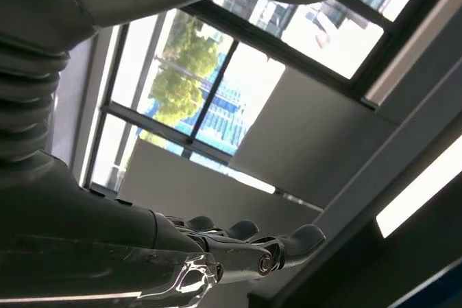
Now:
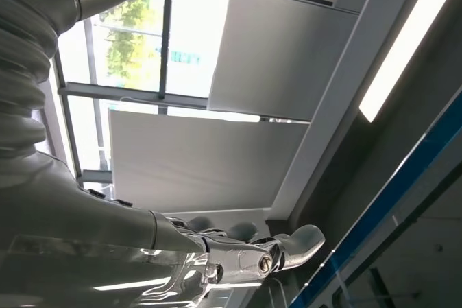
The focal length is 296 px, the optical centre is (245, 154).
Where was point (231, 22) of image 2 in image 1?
[277, 97]
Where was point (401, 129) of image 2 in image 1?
[412, 250]
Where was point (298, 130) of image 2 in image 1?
[308, 214]
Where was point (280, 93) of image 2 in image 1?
[301, 173]
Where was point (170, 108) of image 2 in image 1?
[194, 154]
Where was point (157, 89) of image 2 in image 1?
[189, 133]
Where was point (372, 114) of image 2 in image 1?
[387, 232]
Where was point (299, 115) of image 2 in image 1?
[313, 199]
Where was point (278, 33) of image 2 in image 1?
[317, 119]
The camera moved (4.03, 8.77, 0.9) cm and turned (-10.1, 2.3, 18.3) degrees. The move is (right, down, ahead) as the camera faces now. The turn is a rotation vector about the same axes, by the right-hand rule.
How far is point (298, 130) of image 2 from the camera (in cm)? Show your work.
Same point in image 1: (308, 214)
Lens distortion: small
Without the rotation = (308, 214) rotated by (10.1, -2.3, -18.3) degrees = (302, 141)
Parallax in y = 141 − 130 = 11 px
Pixels from centre = 141 − 154 = -13 px
Depth = (focal length × move down − pixels from centre × move ahead) ÷ parallax = (296 × 8.77 − (-13) × 0.9) ÷ 11 = (2595.92 − (-11.7)) ÷ 11 = 2607.62 ÷ 11 = 237.1 cm
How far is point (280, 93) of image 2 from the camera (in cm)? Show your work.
Same point in image 1: (301, 173)
Lens distortion: small
Without the rotation = (301, 173) rotated by (10.1, -2.3, -18.3) degrees = (284, 105)
Parallax in y = 105 − 93 = 12 px
Pixels from centre = 105 − 154 = -49 px
Depth = (focal length × move down − pixels from centre × move ahead) ÷ parallax = (296 × 8.77 − (-49) × 0.9) ÷ 12 = (2595.92 − (-44.1)) ÷ 12 = 2640.02 ÷ 12 = 220.0 cm
